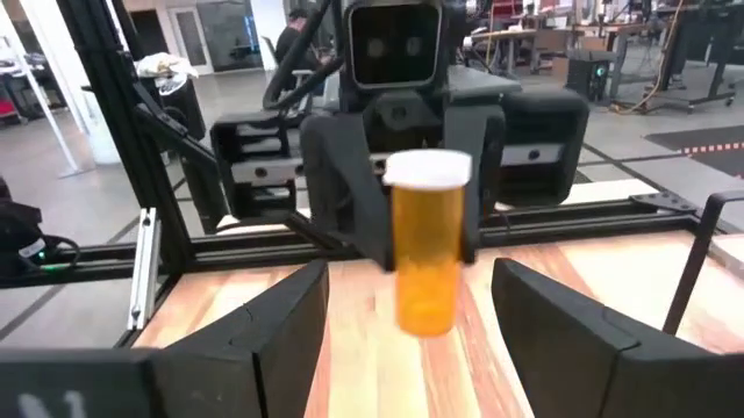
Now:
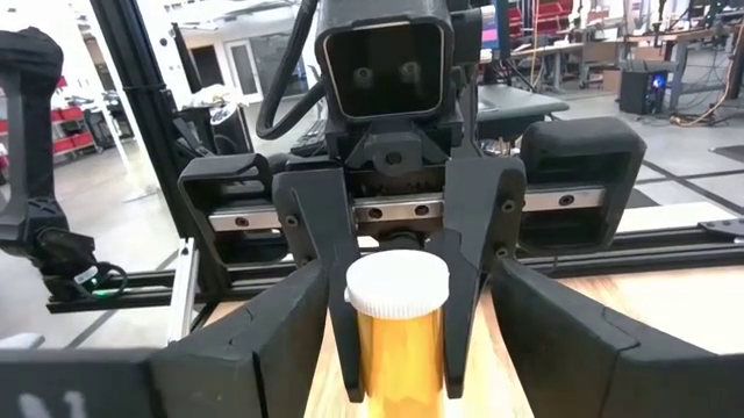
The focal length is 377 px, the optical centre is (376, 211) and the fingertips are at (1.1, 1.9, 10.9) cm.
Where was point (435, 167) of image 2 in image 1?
[430, 126]
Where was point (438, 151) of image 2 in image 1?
[432, 115]
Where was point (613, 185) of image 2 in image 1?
[568, 142]
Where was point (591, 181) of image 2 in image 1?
[551, 141]
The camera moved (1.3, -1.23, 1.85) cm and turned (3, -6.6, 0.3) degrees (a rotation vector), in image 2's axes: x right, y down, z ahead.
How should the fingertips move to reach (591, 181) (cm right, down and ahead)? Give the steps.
Match in image 1: (551, 141)
Lens distortion: small
With the camera's turn undone = (551, 141) rotated by (-3, 6.6, -0.3) degrees = (605, 156)
Disparity in y = 156 - 181 = -25 px
Pixels from centre = 156 - 211 = -55 px
Depth = (focal length * move down - pixels from centre * move ahead) / disparity = (377 * (-1.23) - (-55) * 1.85) / (-25) = (-463.71 - (-101.75)) / (-25) = -361.96 / (-25) = 14.5 cm
Right of the camera = (x - centre x) * depth / focal length = (591 - 376) * 14.5 / 377 = 8.3 cm
Down from the camera = (y - centre y) * depth / focal length = (181 - 211) * 14.5 / 377 = -1.2 cm
Offset = (right, down, depth) - fingertips = (8.3, -1.2, 14.5) - (1.1, 1.9, 10.9) = (7.2, -3.1, 3.6) cm
Between the fingers? no
